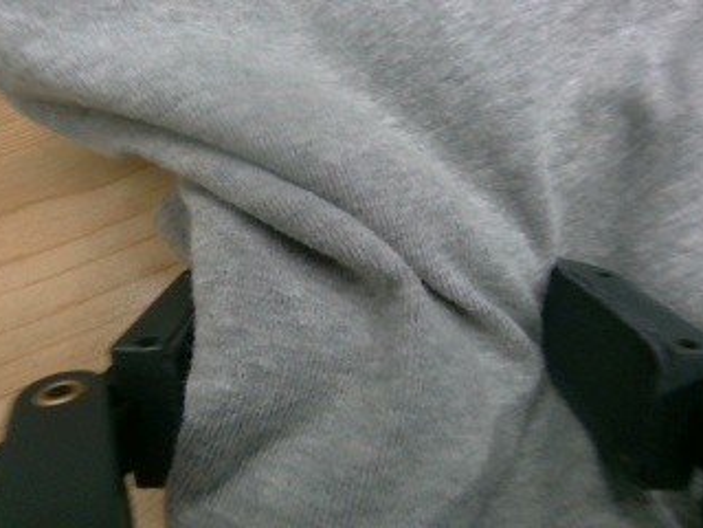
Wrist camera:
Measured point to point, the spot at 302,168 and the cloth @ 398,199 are 18 mm apart.
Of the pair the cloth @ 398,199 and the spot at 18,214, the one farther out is the spot at 18,214.
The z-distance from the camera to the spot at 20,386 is 98 mm.
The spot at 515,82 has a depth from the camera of 99 mm.
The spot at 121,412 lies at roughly 67 mm from the camera.
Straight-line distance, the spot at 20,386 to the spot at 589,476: 112 mm.
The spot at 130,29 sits 85 mm from the camera.
